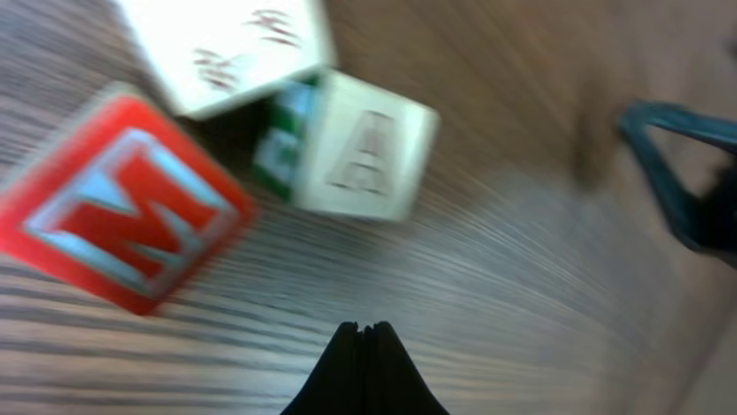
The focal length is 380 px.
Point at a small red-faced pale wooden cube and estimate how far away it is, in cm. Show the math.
Pixel: (123, 208)
Endpoints: (49, 272), (192, 142)
Span in pixels = sqrt((192 - 49)**2 + (272 - 142)**2) = 193 px
True span ~ 2.7 cm
Depth = focal length * true span / span in pixels = 380 * 2.7 / 193 = 5.3 cm
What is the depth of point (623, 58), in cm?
18.4
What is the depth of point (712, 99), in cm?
26.6
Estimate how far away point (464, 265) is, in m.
0.169
